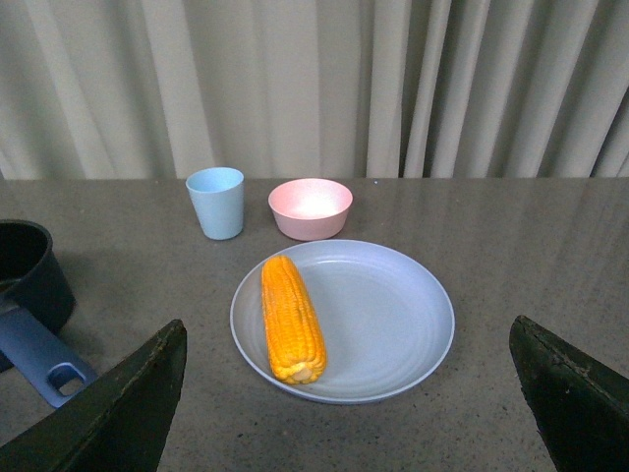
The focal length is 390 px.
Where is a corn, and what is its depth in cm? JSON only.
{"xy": [298, 359], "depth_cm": 32.8}
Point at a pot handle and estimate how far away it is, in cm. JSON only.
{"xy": [49, 364], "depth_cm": 26.4}
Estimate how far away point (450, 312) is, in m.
0.386
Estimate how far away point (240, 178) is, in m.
0.536
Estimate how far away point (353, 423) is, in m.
0.322
